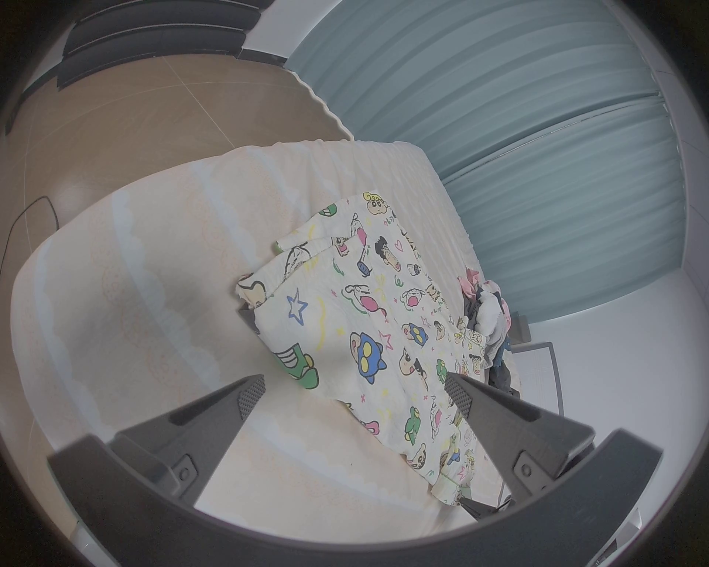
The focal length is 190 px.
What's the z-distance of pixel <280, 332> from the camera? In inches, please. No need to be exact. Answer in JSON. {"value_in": 5}
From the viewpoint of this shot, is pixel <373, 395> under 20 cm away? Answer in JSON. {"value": true}
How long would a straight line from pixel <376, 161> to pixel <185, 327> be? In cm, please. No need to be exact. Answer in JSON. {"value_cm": 47}
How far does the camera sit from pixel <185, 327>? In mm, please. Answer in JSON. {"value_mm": 95}
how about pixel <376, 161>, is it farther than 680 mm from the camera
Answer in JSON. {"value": false}
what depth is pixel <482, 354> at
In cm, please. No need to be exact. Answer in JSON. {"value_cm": 47}
